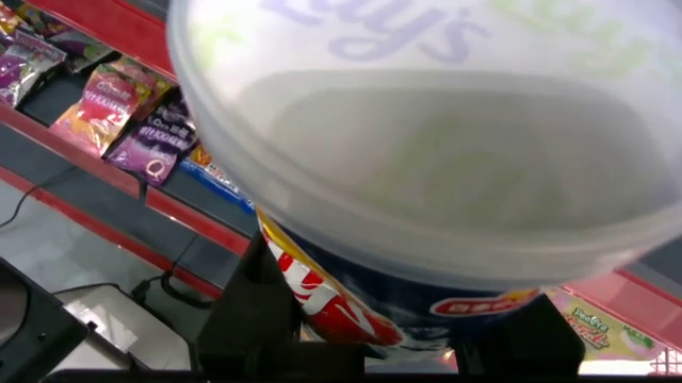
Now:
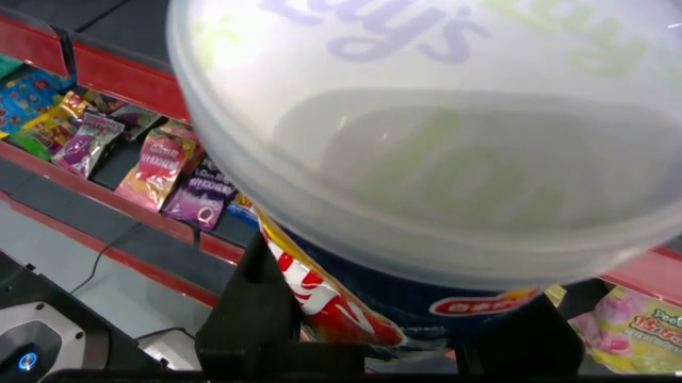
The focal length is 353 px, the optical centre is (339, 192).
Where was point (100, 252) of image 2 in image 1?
[26, 193]
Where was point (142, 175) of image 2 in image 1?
[84, 114]
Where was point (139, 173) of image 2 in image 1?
[80, 112]
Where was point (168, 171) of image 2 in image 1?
[117, 115]
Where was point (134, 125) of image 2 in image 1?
[79, 55]
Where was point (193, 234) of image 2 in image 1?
[139, 187]
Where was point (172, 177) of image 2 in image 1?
[120, 121]
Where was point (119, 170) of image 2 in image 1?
[56, 105]
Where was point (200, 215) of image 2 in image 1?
[149, 168]
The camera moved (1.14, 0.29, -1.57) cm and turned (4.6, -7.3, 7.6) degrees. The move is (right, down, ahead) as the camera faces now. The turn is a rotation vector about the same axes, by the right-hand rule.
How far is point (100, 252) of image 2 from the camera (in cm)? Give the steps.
Match in image 1: (26, 193)
Lens distortion: small
Without the rotation = (26, 193) rotated by (-4.6, 7.3, -7.6) degrees = (101, 255)
Disparity in y = 255 - 252 = 3 px, too small to triangulate
Depth by eye ≈ 107.2 cm
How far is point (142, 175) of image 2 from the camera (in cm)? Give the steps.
Match in image 1: (84, 114)
Lens distortion: small
Without the rotation = (84, 114) rotated by (-4.6, 7.3, -7.6) degrees = (144, 176)
Disparity in x = 144 - 142 = 2 px, too small to triangulate
Depth by eye ≈ 71.6 cm
